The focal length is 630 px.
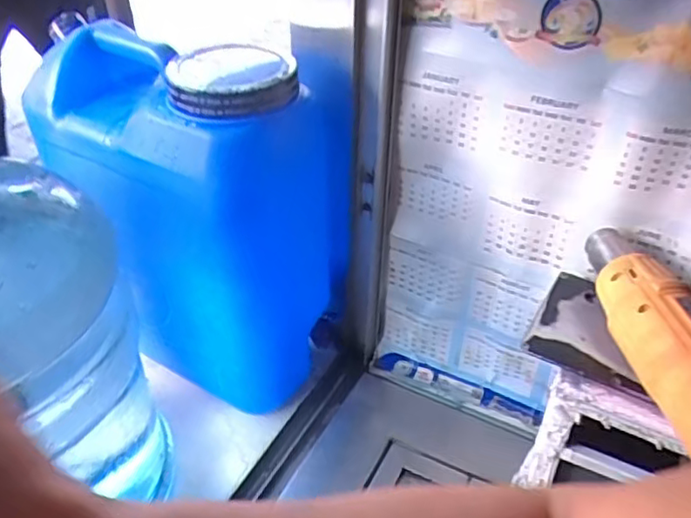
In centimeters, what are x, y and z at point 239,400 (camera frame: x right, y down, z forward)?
(-12.6, 16.8, 75.4)

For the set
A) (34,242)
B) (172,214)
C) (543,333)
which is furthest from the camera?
(172,214)

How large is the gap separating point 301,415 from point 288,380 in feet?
0.187

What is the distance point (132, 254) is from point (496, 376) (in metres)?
0.457

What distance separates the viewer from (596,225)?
23.58 inches

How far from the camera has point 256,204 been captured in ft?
2.051

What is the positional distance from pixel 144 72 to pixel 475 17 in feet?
1.095

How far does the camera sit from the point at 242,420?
77.8cm

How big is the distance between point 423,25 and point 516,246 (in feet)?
0.802

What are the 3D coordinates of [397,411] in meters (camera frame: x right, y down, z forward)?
(0.066, 0.192, 0.792)

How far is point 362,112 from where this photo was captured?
0.632 metres

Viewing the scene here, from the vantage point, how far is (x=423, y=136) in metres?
0.642

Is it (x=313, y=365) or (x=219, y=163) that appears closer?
(x=219, y=163)

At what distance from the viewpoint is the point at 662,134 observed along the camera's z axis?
0.523 metres

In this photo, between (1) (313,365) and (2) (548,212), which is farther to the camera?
(1) (313,365)

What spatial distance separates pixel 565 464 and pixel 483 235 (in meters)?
0.248

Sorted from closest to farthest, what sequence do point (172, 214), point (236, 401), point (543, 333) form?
point (543, 333)
point (172, 214)
point (236, 401)

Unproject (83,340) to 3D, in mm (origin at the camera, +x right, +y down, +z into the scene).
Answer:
(-195, 61, 477)

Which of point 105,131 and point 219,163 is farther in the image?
point 105,131

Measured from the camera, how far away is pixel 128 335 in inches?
21.15

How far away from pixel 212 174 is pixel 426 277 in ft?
0.960

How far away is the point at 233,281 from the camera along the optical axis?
0.647 metres

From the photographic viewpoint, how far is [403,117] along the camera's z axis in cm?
63.4
